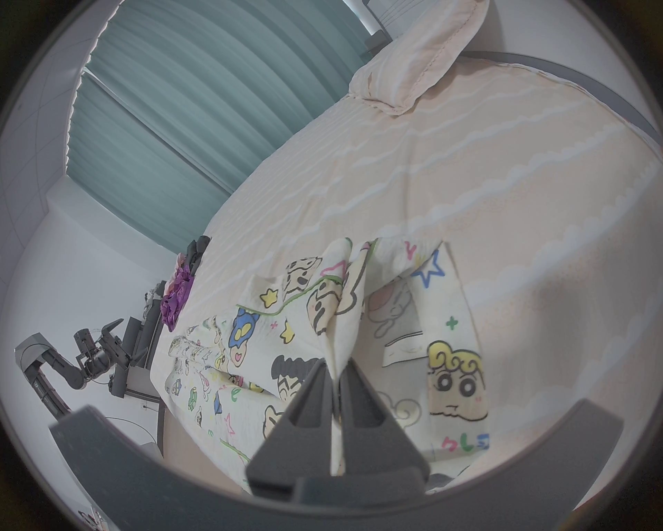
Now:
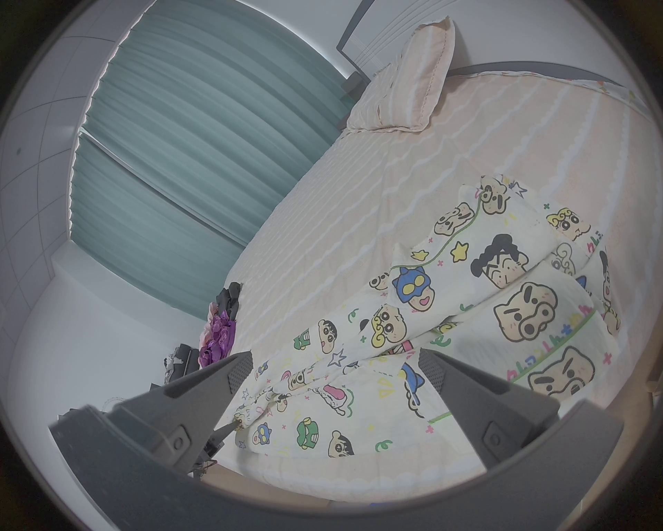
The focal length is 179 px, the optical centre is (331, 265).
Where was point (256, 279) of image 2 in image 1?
[217, 240]
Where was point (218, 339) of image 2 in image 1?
[177, 291]
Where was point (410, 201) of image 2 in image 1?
[321, 216]
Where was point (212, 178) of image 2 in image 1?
[206, 121]
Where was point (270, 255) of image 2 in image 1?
[233, 218]
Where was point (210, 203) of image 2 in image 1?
[202, 146]
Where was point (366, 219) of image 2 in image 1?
[286, 218]
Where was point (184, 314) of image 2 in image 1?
[168, 251]
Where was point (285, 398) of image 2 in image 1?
[188, 365]
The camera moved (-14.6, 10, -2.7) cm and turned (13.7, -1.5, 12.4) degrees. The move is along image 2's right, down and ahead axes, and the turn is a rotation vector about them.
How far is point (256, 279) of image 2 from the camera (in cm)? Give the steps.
In image 1: (217, 240)
Lens distortion: too large to triangulate
Estimated depth: about 71.9 cm
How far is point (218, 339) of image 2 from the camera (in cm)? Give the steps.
In image 1: (177, 291)
Lens distortion: too large to triangulate
Estimated depth: about 60.1 cm
